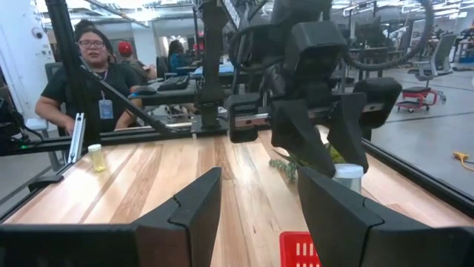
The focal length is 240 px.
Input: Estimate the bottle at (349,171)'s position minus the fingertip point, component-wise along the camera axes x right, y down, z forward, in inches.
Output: 3.3, 0.5, 3.6
